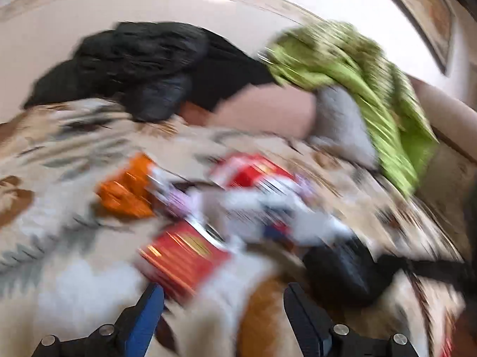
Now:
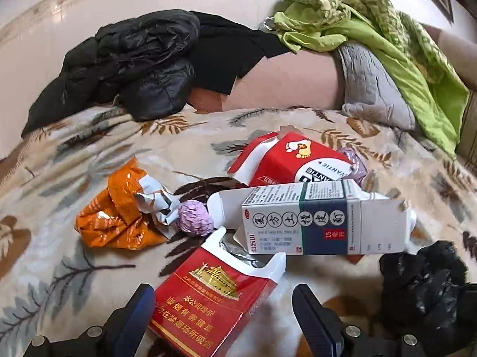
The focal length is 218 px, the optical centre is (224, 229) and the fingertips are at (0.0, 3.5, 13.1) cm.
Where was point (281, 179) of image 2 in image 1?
[247, 187]
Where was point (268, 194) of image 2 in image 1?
[237, 197]
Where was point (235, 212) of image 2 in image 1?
[212, 205]
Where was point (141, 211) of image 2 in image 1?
[147, 191]
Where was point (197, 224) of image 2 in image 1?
[183, 208]
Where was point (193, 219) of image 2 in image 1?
[180, 204]
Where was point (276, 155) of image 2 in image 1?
[246, 171]
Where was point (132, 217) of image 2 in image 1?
[139, 193]
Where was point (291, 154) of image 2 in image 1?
[257, 172]
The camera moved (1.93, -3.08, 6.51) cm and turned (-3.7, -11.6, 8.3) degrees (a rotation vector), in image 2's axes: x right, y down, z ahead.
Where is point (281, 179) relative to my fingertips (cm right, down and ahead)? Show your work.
Same point in image 1: (247, 187)
Lens distortion: small
Corrected for the turn = (247, 187) rotated by (3.7, 11.6, -8.3) degrees = (286, 164)
Shift in y = 164 − 179 = -15 px
Pixels from centre = 164 − 229 = -65 px
Depth = (focal length × move down − pixels from centre × move ahead) ÷ shift = (218 × (-3.08) − (-65) × 6.51) ÷ (-15) = (-671.44 − (-423.15)) ÷ (-15) = -248.29 ÷ (-15) = 16.6 cm
Right of the camera ≈ 4.5 cm
Down from the camera ≈ -4.0 cm
Offset = (right, down, depth) − fingertips = (4.5, -4.0, 16.6) − (0.0, 3.5, 13.1) = (4.5, -7.5, 3.5) cm
Between the fingers? no
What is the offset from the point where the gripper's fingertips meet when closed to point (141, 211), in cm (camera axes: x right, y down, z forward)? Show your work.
Same point in image 1: (147, 191)
Lens distortion: small
Corrected for the turn = (147, 191) rotated by (3.7, 11.6, -8.3) degrees = (188, 187)
Shift in x = 188 − 141 = 47 px
Pixels from centre = 188 − 224 = -36 px
Depth = (focal length × move right − pixels from centre × move ahead) ÷ shift = (218 × 1.93 − (-36) × 6.51) ÷ 47 = (420.74 − (-234.36)) ÷ 47 = 655.1 ÷ 47 = 13.9 cm
Right of the camera ≈ -5.6 cm
Down from the camera ≈ -1.2 cm
Offset = (right, down, depth) − fingertips = (-5.6, -1.2, 13.9) − (0.0, 3.5, 13.1) = (-5.6, -4.7, 0.8) cm
Between the fingers? no
